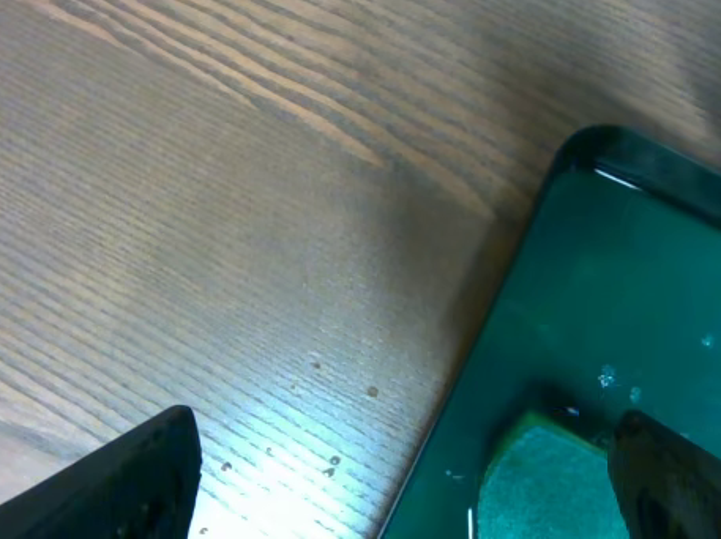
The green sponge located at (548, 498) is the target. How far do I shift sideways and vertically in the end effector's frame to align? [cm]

Right: 5.8 cm, down: 10.6 cm.

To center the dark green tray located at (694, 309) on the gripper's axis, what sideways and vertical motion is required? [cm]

Right: 14.3 cm, down: 6.2 cm.

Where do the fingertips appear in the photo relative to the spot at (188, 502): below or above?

Above.

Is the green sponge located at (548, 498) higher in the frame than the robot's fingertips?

No.

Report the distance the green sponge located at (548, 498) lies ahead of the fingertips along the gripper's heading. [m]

Approx. 0.071 m.

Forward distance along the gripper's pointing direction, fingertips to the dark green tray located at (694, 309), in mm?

Approx. 143 mm.

